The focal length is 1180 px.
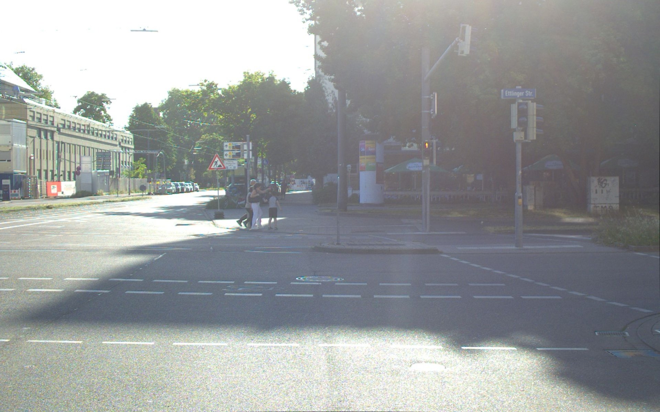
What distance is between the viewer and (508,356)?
11.0 meters

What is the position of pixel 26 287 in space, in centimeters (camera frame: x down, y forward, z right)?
(123, 1699, -434)

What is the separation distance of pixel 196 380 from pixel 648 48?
35.7 m

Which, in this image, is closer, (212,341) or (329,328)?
(212,341)

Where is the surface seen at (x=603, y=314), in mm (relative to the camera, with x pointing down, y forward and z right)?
(1390, 14651, 3422)

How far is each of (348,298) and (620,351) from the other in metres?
5.37

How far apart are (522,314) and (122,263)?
927 cm

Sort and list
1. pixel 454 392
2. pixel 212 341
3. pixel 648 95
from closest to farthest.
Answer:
pixel 454 392 < pixel 212 341 < pixel 648 95

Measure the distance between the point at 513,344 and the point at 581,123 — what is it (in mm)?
35035

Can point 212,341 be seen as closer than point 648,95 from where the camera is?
Yes

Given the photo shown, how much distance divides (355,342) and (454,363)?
5.05 ft

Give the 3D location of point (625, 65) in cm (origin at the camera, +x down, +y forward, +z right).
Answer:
(-484, 4191, 1058)

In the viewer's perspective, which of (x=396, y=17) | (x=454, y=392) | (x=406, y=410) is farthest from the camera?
(x=396, y=17)

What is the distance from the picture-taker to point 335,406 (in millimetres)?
8447

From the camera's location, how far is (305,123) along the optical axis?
75742 mm

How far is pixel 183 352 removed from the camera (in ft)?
35.7

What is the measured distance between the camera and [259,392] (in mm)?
8915

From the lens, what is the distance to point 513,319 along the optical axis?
14120 mm

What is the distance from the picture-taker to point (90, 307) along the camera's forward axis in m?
14.6

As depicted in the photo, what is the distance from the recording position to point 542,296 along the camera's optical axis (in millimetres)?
16650

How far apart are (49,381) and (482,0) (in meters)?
40.7

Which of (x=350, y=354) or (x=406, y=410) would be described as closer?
(x=406, y=410)

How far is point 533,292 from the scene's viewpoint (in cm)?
1718
